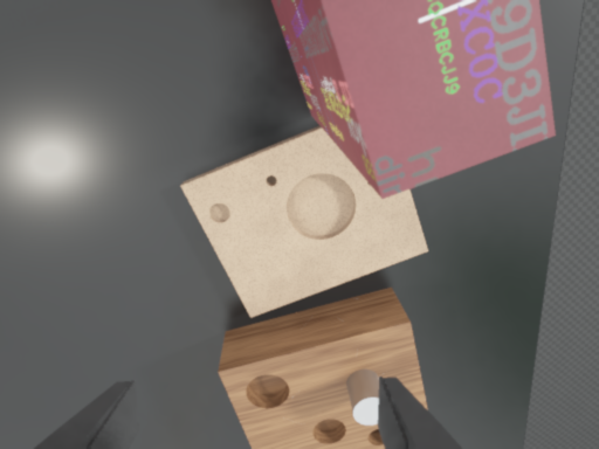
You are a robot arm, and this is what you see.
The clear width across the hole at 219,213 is 0.6 inches.
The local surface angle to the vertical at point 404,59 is 90°.
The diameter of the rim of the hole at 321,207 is 1.9 inches.
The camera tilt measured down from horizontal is 68°.
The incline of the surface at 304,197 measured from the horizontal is 0°.
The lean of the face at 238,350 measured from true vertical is 0°.
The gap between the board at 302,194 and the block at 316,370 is 0.5 inches.
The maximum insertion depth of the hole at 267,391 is 0.5 inches.
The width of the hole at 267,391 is 1.2 inches.
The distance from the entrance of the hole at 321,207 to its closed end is 0.3 inches.
